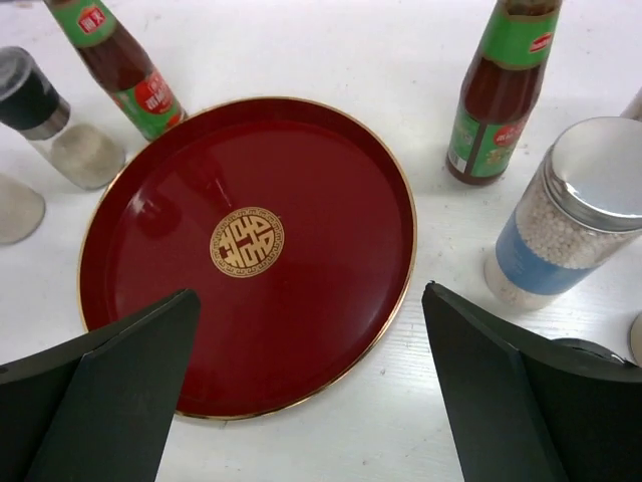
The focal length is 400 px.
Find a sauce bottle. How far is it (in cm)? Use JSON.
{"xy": [505, 75], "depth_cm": 24.3}
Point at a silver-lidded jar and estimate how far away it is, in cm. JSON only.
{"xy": [83, 155], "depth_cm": 38.6}
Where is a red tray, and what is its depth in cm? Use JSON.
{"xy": [271, 206], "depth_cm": 37.3}
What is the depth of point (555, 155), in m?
0.189
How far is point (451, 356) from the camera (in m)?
0.116
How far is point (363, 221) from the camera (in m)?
0.352
